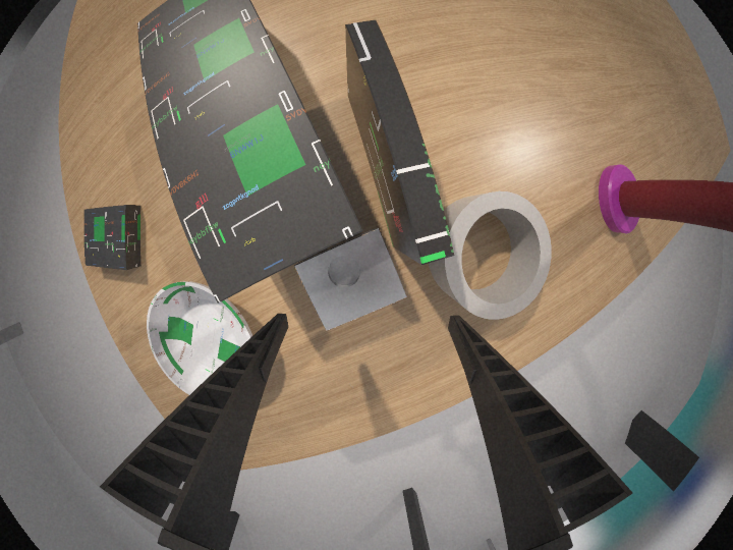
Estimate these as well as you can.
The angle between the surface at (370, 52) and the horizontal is 0 deg.
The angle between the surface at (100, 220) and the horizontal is 0 deg.
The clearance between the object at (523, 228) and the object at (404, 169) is 15 mm.
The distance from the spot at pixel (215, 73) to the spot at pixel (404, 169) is 129 mm.
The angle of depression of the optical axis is 78 deg.
